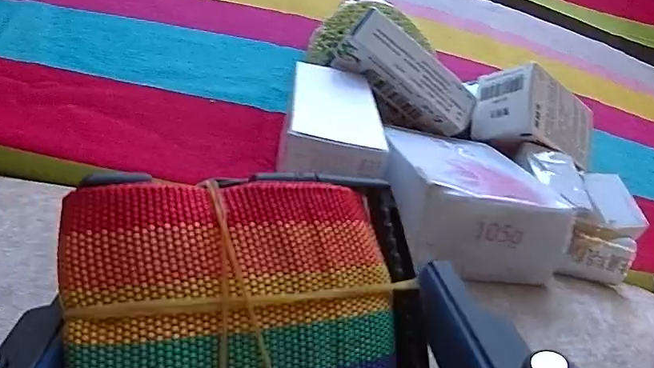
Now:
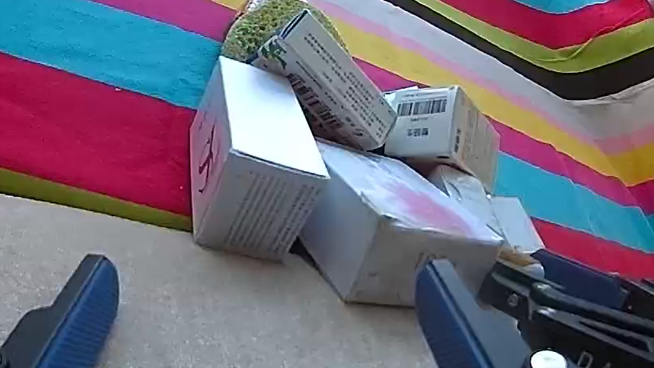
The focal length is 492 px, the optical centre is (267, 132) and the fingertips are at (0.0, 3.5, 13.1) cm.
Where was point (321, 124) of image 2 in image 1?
[403, 115]
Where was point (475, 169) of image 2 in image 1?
[563, 145]
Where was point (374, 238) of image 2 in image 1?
[425, 207]
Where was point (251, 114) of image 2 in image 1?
[317, 105]
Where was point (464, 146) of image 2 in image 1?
[547, 121]
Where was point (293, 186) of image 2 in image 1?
[353, 162]
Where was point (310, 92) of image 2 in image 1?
[387, 85]
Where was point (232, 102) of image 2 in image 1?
[299, 96]
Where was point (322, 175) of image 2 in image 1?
[382, 150]
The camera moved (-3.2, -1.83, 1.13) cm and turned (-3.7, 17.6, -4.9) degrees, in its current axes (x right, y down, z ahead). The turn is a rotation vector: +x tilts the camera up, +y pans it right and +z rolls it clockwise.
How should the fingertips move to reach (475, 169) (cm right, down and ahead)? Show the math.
Same point in image 1: (563, 145)
Lens distortion: too large to triangulate
Estimated depth ≈ 24.4 cm
Right of the camera ≈ 11.1 cm
Down from the camera ≈ 1.9 cm
From the fingertips = (right, down, depth) − fingertips = (11.1, 1.9, 24.4) − (0.0, 3.5, 13.1) = (11.1, -1.6, 11.3) cm
Would closing now pinch that exact spot? no
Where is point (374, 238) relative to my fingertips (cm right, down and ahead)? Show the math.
Same point in image 1: (425, 207)
Lens distortion: small
Corrected for the turn = (425, 207) rotated by (3.7, -17.6, 4.9) degrees = (263, 178)
Disparity in x = 263 − 374 = -111 px
Pixels from centre = 263 − 267 = -4 px
Depth = (focal length × move right − pixels from centre × move ahead) / disparity = (492 × (-3.2) − (-4) × 1.13) / (-111) = (-1574.4 − (-4.52)) / (-111) = -1569.88 / (-111) = 14.1 cm
Right of the camera = (x − centre x) × depth / focal length = (374 − 267) × 14.1 / 492 = 3.1 cm
Down from the camera = (y − centre y) × depth / focal length = (238 − 132) × 14.1 / 492 = 3.0 cm
From the fingertips = (right, down, depth) − fingertips = (3.1, 3.0, 14.1) − (0.0, 3.5, 13.1) = (3.1, -0.5, 1.0) cm
Would closing now pinch that exact spot? maybe
